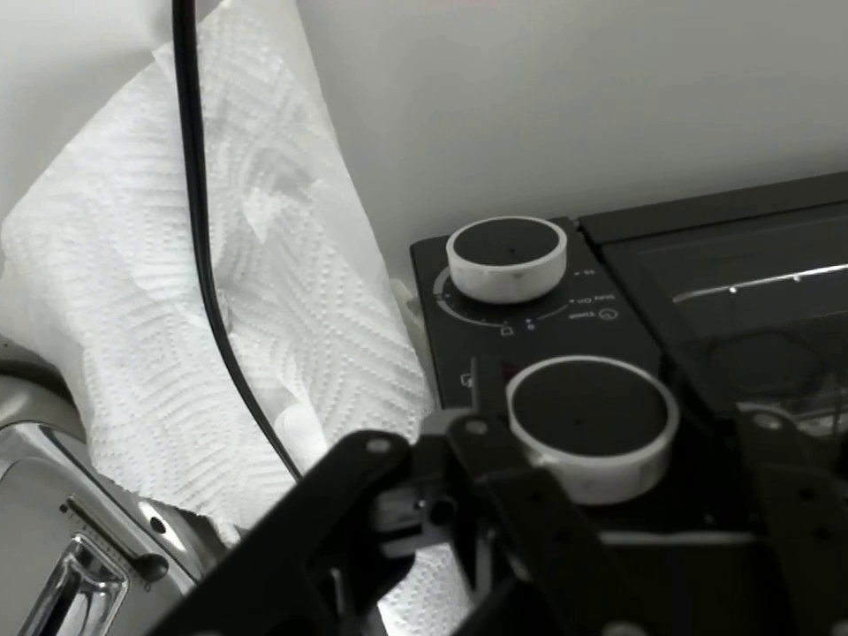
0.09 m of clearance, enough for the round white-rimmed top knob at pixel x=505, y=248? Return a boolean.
true
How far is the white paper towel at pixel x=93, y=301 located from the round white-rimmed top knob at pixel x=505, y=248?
0.161 m
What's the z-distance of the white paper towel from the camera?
0.251 m
